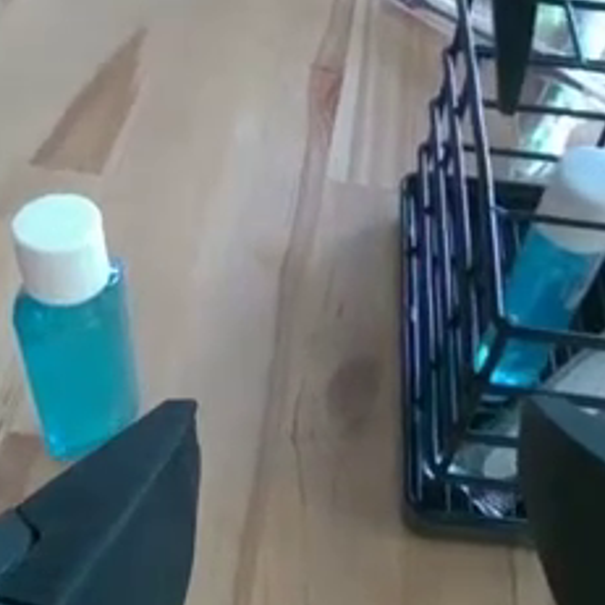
**Determine the physical width of the white round cap at (56, 221). I need it in mm.**
22

**Camera distance of the white round cap at (56, 221), in mm?**
214

